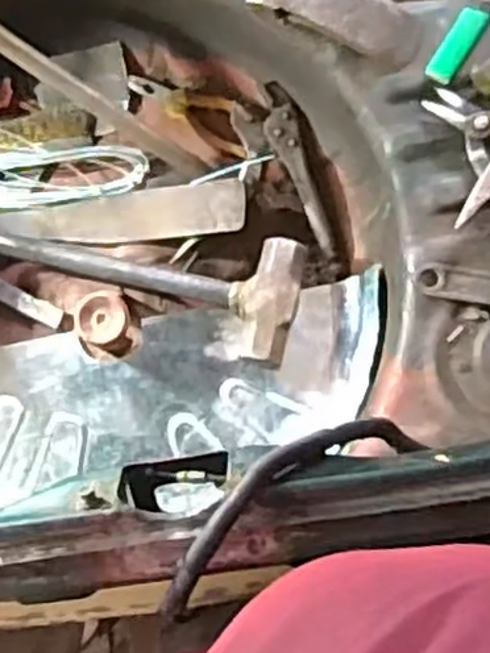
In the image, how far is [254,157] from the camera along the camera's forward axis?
0.93 meters

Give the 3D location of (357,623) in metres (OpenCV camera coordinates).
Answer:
(0.049, 0.129, 0.375)

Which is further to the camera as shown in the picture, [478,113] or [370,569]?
[478,113]

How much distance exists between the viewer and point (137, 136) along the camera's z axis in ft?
3.05

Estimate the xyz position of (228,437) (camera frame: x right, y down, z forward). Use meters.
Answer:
(-0.018, 0.119, 0.917)

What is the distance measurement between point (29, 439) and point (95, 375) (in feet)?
0.34

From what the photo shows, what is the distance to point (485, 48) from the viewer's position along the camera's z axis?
2.626 ft

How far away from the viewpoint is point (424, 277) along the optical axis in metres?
0.79

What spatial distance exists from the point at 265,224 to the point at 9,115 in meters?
0.32

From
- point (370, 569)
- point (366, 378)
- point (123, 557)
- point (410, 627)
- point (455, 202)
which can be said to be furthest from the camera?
point (366, 378)

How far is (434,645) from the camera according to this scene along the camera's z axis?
1.139ft

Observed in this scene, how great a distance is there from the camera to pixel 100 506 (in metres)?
0.55

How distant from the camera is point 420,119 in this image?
2.653 ft

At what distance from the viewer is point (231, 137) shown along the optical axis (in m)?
0.96

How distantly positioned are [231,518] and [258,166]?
504 mm

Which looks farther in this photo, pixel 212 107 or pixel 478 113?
pixel 212 107

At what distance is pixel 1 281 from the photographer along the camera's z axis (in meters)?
0.96

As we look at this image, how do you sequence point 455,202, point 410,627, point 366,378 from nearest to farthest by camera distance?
point 410,627 → point 455,202 → point 366,378

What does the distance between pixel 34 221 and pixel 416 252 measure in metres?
0.43

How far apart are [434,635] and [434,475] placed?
0.607 feet

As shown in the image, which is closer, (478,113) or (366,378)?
(478,113)

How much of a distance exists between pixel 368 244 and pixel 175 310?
0.22 meters

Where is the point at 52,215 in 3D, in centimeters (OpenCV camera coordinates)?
(-21.7, -12.5, 95.5)
